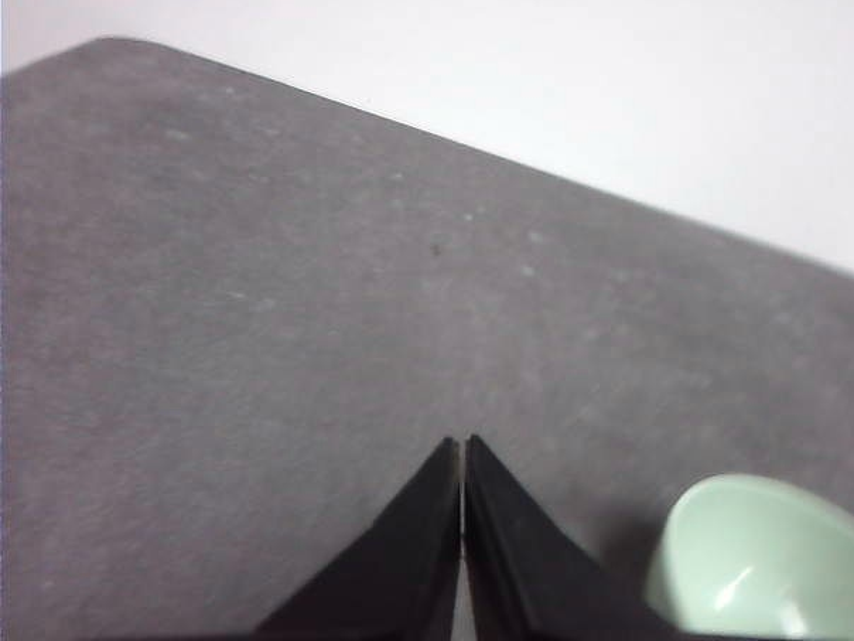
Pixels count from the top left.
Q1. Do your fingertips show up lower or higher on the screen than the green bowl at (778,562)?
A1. In the image, the fingertips appear higher than the green bowl at (778,562).

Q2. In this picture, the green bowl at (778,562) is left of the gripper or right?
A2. Confirmed: right.

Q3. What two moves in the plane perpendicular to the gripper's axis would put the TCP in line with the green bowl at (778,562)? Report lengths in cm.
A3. Go 13.9 centimeters right and 13.7 centimeters down.

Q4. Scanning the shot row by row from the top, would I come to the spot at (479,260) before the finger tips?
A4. Yes.

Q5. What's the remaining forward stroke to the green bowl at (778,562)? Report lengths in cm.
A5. 12.3 centimeters forward.

